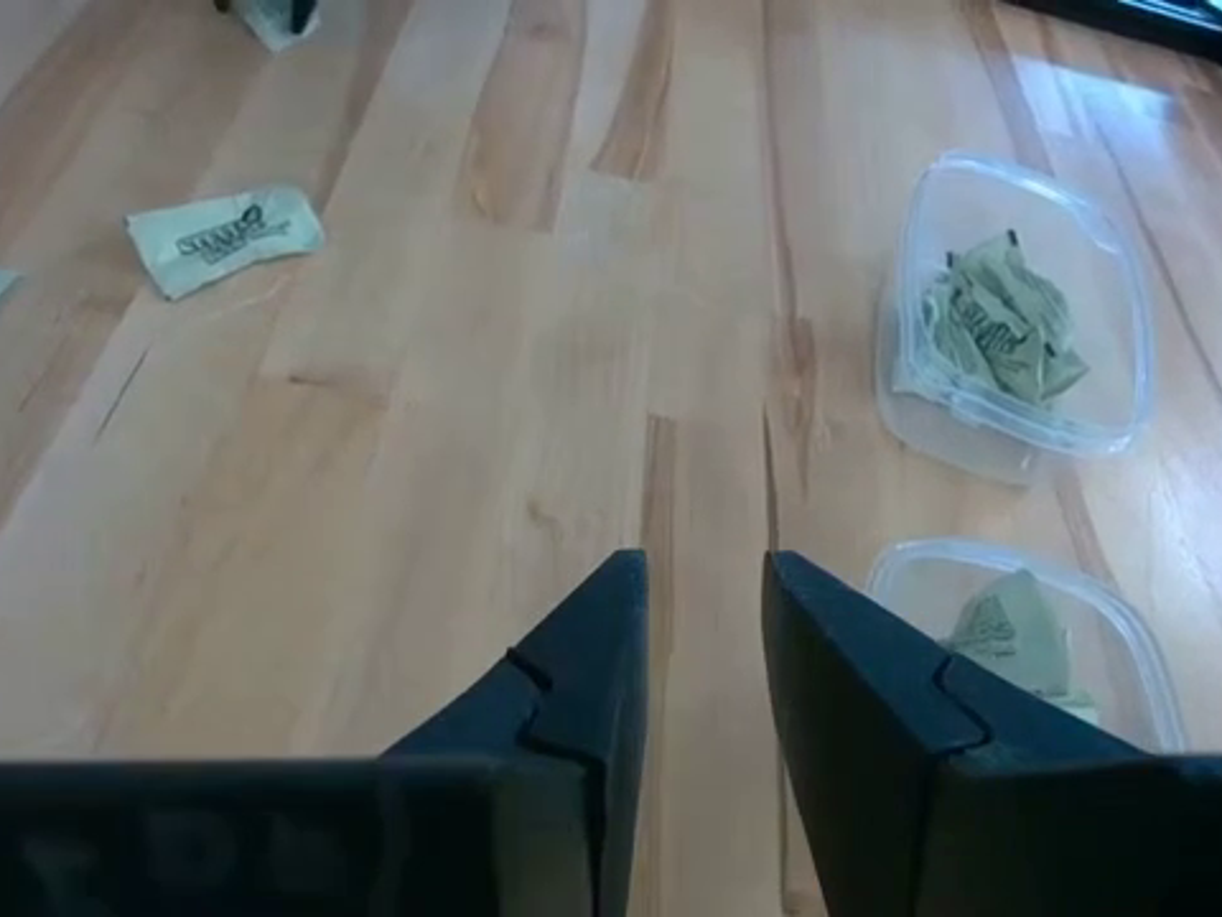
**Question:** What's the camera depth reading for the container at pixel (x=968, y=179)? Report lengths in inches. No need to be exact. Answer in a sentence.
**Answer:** Seen from the camera, the container at pixel (x=968, y=179) lies at a depth of 14 inches.

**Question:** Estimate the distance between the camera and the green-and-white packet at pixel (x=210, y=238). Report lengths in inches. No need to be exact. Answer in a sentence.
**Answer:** Measured from the camera, the green-and-white packet at pixel (x=210, y=238) is 11 inches away.

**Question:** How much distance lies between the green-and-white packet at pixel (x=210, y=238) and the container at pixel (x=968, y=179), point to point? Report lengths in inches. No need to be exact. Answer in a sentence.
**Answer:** The green-and-white packet at pixel (x=210, y=238) and the container at pixel (x=968, y=179) are 12 inches apart.

